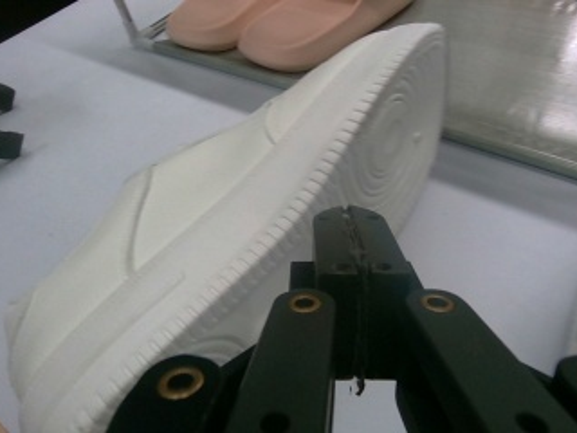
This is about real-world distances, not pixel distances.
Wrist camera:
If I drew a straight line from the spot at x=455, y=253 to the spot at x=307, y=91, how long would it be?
Somewhere around 5.2 inches.
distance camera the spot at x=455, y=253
The depth is 9.1 inches.
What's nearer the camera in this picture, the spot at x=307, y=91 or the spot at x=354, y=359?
That would be the spot at x=354, y=359.
